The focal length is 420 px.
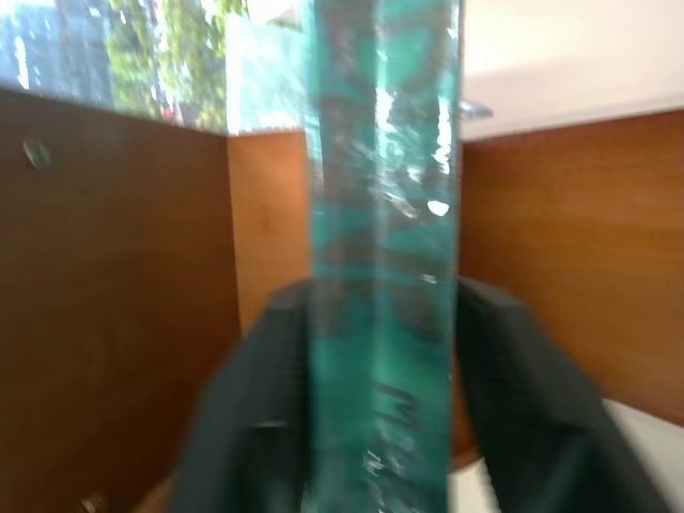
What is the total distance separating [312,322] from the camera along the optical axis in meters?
0.075

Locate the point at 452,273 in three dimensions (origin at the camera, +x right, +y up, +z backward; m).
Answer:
(0.019, -0.002, -0.073)

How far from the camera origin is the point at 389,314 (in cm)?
7.3

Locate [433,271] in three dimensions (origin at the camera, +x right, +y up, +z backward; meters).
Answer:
(0.016, -0.002, -0.073)

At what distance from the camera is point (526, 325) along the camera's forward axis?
0.073 m

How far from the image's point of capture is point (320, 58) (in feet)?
0.241

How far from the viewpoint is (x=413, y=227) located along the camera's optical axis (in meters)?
0.073

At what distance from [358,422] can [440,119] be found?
0.182 ft

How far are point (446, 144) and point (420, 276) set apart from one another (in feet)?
0.078

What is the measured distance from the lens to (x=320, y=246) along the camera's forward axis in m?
0.075

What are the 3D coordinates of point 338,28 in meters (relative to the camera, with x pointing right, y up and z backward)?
(-0.001, 0.040, -0.073)

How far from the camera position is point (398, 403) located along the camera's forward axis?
0.242 ft

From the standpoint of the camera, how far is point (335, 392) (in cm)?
7.3

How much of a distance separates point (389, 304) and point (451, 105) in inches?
1.44

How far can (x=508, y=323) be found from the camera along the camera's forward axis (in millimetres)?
73

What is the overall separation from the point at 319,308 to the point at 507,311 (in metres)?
0.034
